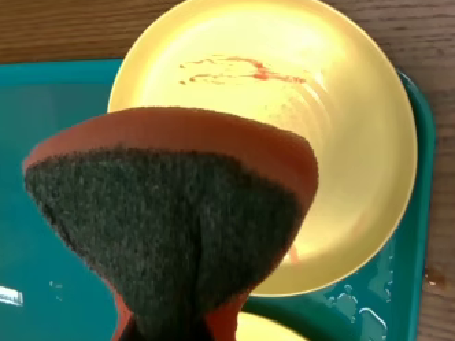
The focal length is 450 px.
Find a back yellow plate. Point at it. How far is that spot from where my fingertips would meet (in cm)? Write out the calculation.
Where the fingertips would meet: at (164, 338), depth ≈ 9.5 cm
Back yellow plate: at (254, 54), depth ≈ 25.9 cm
Forward = object depth − fingertip depth = 25.9 − 9.5 = 16.4 cm
Right of the fingertips ≈ 5.2 cm
Down from the fingertips ≈ -10.5 cm
Straight-line distance = √(forward² + right² + down²) = √(16.4² + 5.2² + (-10.5)²) = 20.2 cm
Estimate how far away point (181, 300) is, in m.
0.079
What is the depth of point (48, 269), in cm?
39.2
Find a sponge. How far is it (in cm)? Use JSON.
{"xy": [171, 189], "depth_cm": 7.7}
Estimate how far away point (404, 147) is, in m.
0.227
